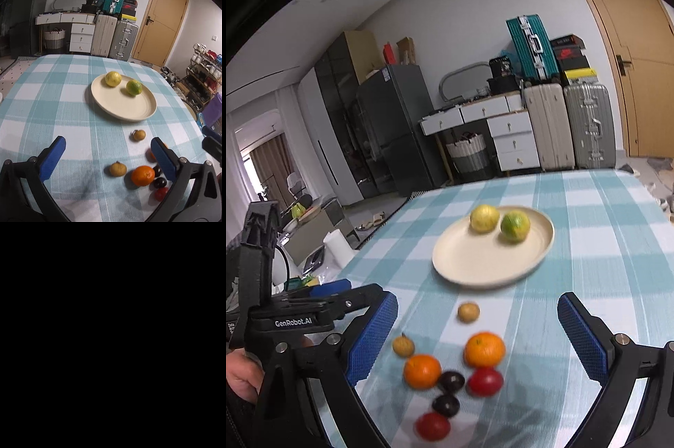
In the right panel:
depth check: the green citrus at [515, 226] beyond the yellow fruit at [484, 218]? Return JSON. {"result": false}
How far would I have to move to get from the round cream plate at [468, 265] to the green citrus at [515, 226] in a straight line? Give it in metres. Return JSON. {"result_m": 0.094}
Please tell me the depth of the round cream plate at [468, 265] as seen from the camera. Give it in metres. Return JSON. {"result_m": 0.324}
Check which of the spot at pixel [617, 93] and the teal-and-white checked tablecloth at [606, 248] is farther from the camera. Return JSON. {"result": "spot at pixel [617, 93]"}
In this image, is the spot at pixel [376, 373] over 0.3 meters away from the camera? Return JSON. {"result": false}
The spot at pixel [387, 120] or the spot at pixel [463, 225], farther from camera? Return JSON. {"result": "spot at pixel [387, 120]"}
